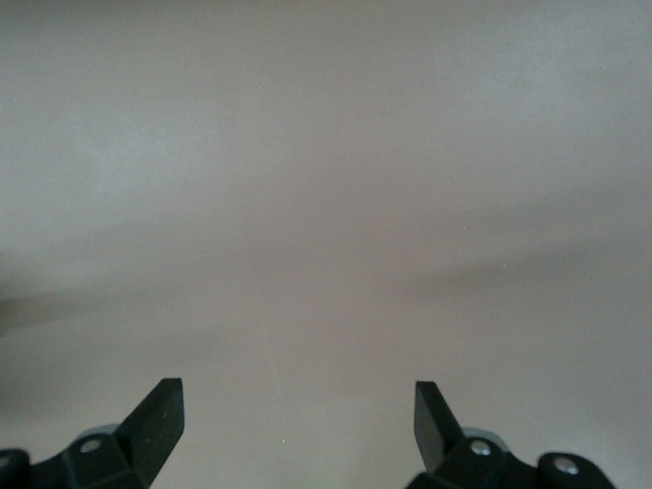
is the surface at column 24, row 237 further away than 31 cm from cam
(yes/no)
Yes
is the surface at column 345, row 283 further away than 36 cm from cam
(yes/no)
Yes
is the surface at column 94, row 159 further away than 27 cm from cam
(yes/no)
Yes
is the surface at column 474, row 241 further away than 24 cm from cam
(yes/no)
Yes
